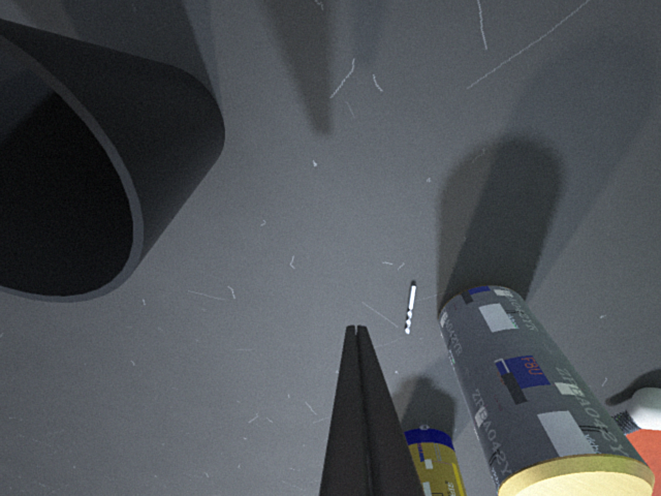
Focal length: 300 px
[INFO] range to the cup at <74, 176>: 14.4 cm
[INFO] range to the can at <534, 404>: 14.7 cm
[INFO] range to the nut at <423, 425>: 32.1 cm
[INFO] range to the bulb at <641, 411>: 26.6 cm
